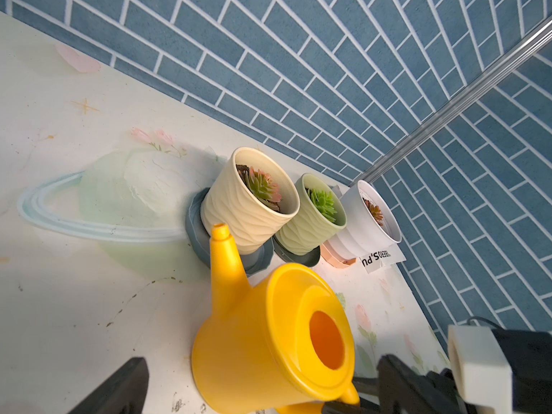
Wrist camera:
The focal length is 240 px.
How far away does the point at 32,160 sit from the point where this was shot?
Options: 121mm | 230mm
230mm
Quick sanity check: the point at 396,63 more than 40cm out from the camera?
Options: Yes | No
Yes
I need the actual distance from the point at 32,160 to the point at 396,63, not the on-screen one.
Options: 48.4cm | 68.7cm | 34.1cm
68.7cm
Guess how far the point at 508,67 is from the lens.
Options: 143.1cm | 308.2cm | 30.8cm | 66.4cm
66.4cm
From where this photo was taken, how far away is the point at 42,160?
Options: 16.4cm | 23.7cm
23.7cm
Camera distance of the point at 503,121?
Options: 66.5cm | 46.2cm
66.5cm
